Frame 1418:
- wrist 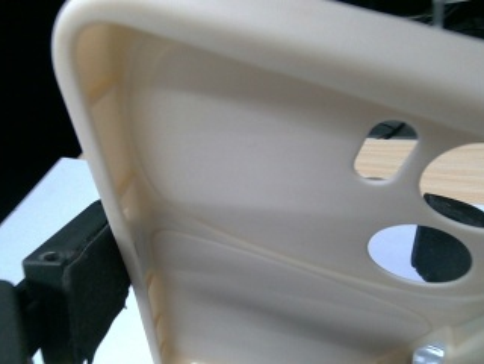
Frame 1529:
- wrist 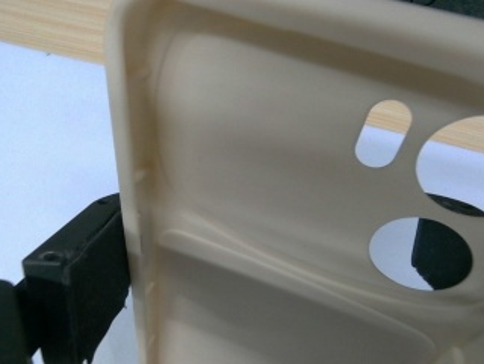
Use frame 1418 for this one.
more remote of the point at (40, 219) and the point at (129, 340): The point at (40, 219)
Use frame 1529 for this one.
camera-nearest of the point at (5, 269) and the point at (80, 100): The point at (5, 269)
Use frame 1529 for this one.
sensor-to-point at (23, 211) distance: 19.5 cm
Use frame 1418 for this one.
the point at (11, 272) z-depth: 45.9 cm
